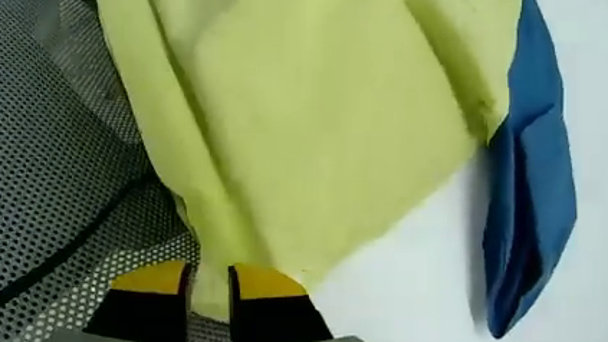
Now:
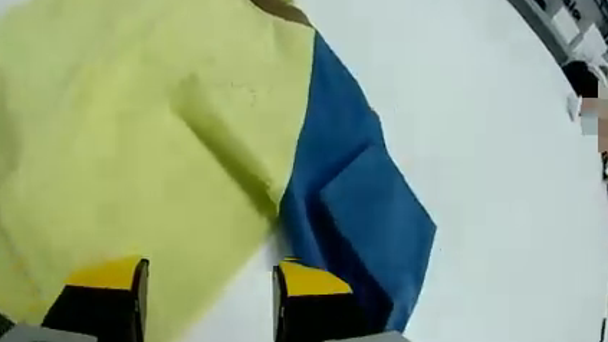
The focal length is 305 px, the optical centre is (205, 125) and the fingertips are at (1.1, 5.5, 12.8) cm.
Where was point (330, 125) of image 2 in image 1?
[532, 72]
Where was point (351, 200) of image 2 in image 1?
[538, 151]
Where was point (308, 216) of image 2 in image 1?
[514, 150]
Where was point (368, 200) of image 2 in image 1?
[548, 157]
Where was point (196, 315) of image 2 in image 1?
[391, 223]
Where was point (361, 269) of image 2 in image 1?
[533, 222]
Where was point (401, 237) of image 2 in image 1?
[558, 203]
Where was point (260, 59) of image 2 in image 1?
out of view
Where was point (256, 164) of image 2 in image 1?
[481, 83]
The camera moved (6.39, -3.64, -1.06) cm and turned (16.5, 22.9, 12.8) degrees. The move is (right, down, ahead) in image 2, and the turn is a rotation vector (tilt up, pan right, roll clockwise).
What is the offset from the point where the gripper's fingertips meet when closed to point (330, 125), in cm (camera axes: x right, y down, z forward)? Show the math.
Match in image 1: (532, 72)
Lens distortion: too large to triangulate
Estimated depth ≈ 22.7 cm
Right of the camera ≈ 9.9 cm
Down from the camera ≈ 0.0 cm
Offset = (right, down, depth) - fingertips = (9.9, 0.0, 22.7) - (1.1, 5.5, 12.8) = (8.8, -5.5, 9.9) cm
Would the fingertips close on that exact spot? no
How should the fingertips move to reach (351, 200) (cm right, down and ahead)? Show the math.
Match in image 1: (538, 151)
Lens distortion: too large to triangulate
Estimated depth ≈ 18.7 cm
Right of the camera ≈ 10.0 cm
Down from the camera ≈ 5.1 cm
Offset = (right, down, depth) - fingertips = (10.0, 5.1, 18.7) - (1.1, 5.5, 12.8) = (8.9, -0.4, 5.9) cm
Would the fingertips close on that exact spot? no
